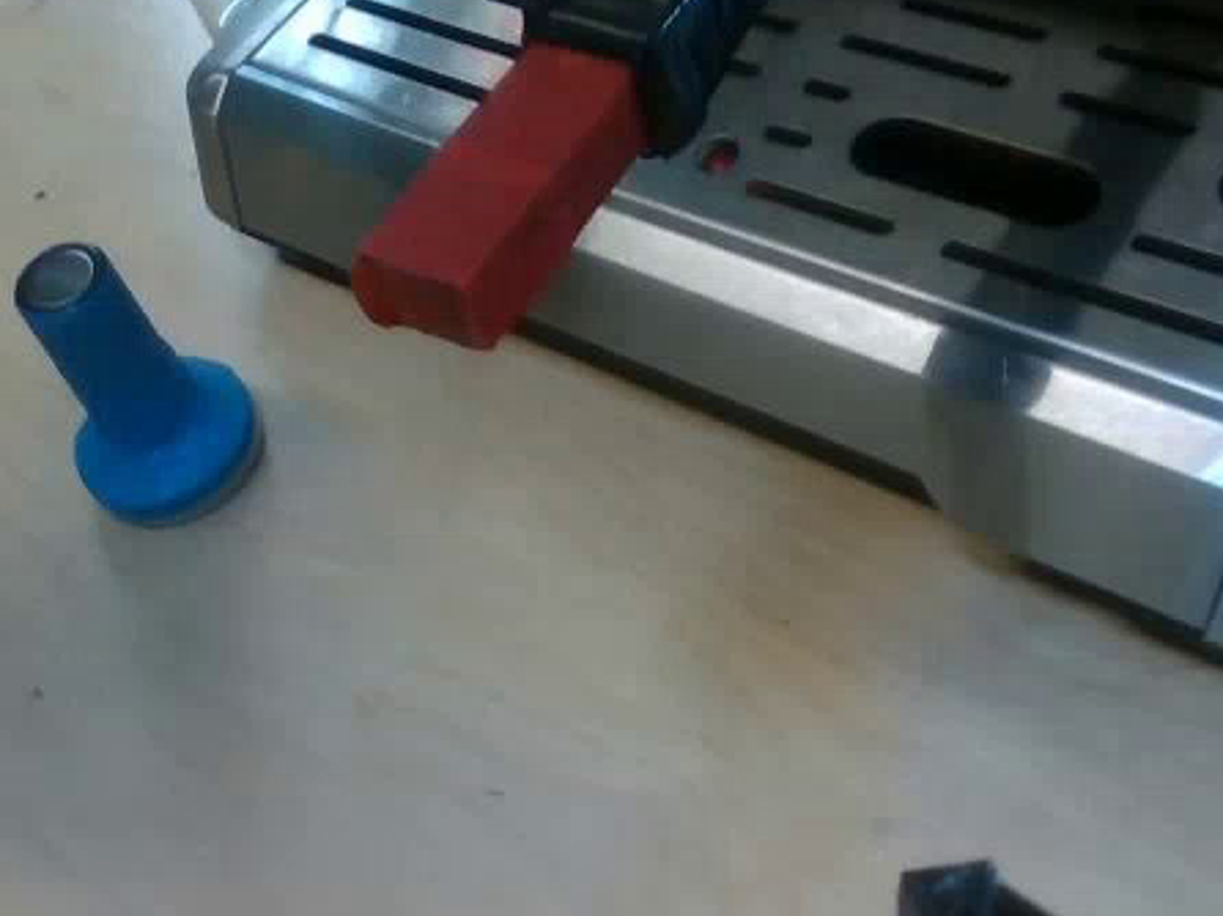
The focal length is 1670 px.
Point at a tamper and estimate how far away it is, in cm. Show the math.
Position in the image: (132, 401)
Opposite edges: (95, 247), (197, 517)
Span in pixels = √((197 − 95)² + (517 − 247)²) = 289 px
Actual span ≈ 7.4 cm
Depth = focal length × actual span ÷ span in pixels = 1670 × 7.4 ÷ 289 = 42.8 cm
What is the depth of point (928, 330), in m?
0.342
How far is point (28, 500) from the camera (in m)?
0.468
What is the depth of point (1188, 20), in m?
0.365
